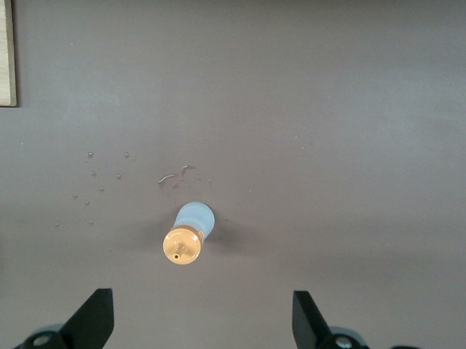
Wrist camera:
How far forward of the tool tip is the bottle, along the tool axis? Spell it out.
thirty centimetres
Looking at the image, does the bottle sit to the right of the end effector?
nope
